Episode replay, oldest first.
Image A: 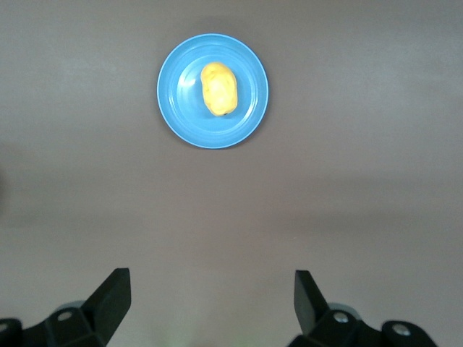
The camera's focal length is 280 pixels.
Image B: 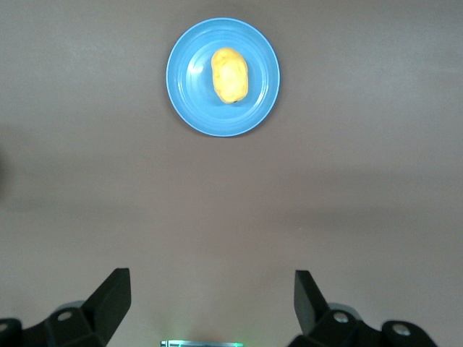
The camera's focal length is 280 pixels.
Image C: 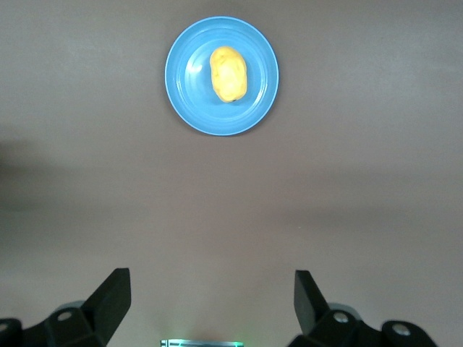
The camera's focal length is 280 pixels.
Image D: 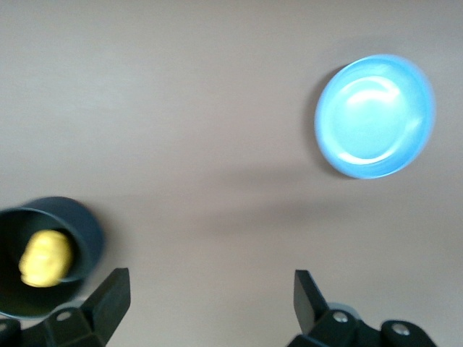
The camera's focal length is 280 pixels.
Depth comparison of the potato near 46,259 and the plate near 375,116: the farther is the plate.
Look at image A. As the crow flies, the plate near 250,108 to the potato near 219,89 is 7 centimetres.
